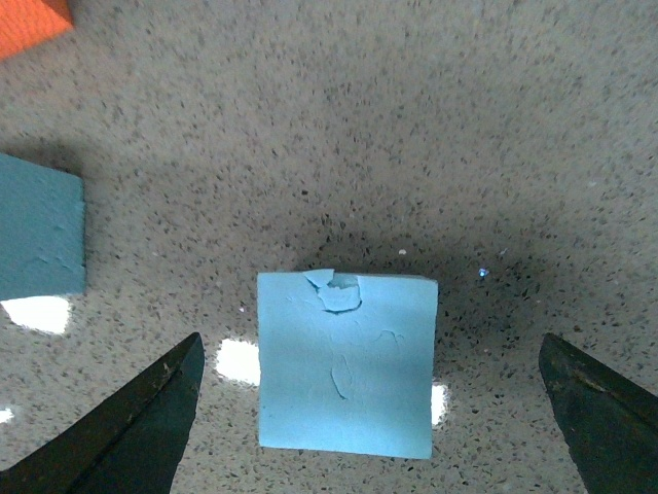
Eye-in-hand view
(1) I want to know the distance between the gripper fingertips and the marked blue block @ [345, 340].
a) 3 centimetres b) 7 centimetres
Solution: a
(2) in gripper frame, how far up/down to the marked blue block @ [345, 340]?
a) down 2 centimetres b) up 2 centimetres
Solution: a
